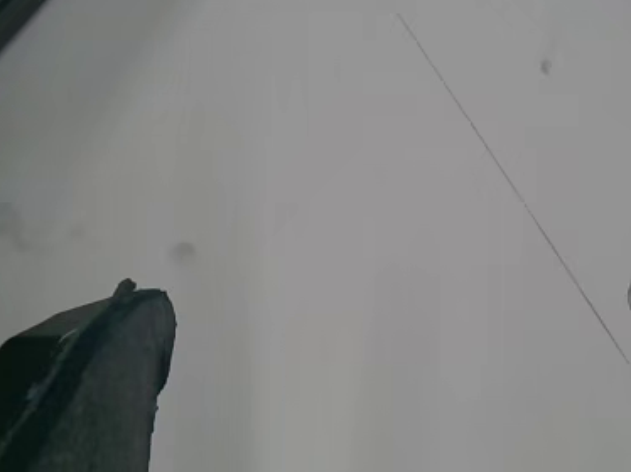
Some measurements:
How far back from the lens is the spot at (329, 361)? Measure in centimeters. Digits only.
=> 20.4
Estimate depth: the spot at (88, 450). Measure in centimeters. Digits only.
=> 7.1
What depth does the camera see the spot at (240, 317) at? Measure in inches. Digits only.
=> 7.9
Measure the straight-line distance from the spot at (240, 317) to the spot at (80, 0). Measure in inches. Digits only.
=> 4.8
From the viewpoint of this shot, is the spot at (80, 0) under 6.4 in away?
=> No
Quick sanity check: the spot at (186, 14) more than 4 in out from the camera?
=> Yes
